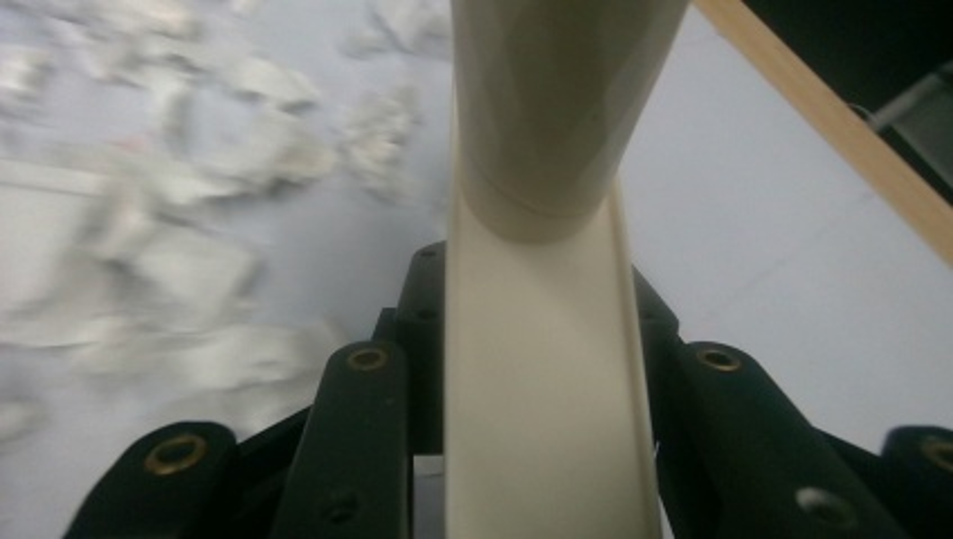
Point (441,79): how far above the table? 0.0 in
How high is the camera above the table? 5.3 in
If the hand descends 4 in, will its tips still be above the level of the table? no
